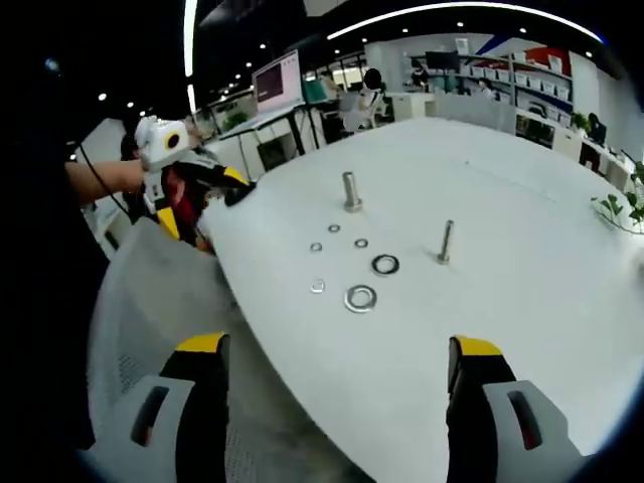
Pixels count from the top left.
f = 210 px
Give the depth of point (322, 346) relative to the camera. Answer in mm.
Point (322, 346) sits about 203 mm away.
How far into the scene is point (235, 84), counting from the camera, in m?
It's 3.155 m away.
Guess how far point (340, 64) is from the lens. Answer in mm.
That's 2704 mm.
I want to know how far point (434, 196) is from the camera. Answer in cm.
35.4 cm from the camera.
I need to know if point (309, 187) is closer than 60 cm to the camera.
Yes
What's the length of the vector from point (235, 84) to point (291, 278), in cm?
Around 484.4 cm, point to point.
